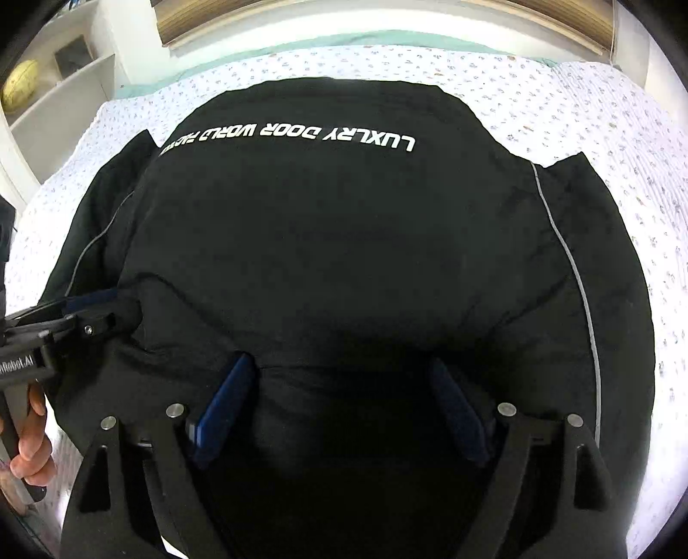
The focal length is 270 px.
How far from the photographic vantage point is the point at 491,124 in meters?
0.27

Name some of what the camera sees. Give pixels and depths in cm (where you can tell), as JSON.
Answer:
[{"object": "bed", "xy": [602, 112]}, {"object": "jacket", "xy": [344, 240], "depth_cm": 11.2}]

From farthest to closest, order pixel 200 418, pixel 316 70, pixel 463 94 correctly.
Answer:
pixel 316 70
pixel 463 94
pixel 200 418

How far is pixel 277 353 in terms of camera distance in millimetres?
107

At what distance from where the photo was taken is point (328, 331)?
4.21 inches

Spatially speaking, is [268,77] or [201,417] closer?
[201,417]

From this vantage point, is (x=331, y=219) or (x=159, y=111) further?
(x=159, y=111)

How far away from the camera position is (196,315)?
113 mm

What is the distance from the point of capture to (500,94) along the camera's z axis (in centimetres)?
31.6

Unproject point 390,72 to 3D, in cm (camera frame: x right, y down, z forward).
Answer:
(8.8, -42.8, 38.9)

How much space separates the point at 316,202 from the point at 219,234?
0.05 metres

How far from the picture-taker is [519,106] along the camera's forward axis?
0.29 metres

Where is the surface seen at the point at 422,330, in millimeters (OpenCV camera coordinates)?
(32, 18, 107)

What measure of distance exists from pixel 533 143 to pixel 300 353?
0.37 metres

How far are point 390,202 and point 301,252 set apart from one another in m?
0.05

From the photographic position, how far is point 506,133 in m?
0.26

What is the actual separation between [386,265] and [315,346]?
0.04 metres

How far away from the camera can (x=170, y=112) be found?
447 millimetres
